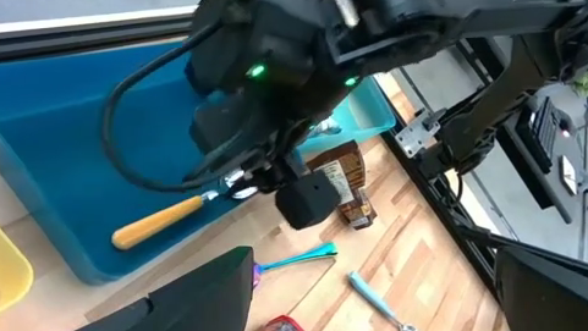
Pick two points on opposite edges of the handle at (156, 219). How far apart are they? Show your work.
True size ≈ 9.7 cm
Edges: (113, 244), (200, 196)
Size in the image = √((200 − 113)² + (244 − 196)²) = 99 px
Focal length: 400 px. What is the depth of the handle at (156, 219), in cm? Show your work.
Depth = focal length × true size ÷ size in the image = 400 × 9.7 ÷ 99 = 39.2 cm
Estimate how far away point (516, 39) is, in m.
0.459
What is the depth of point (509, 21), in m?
0.314
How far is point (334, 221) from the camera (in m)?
0.561
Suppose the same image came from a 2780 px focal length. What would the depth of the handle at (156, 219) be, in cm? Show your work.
Depth = focal length × true size ÷ size in the image = 2780 × 9.7 ÷ 99 = 272.4 cm
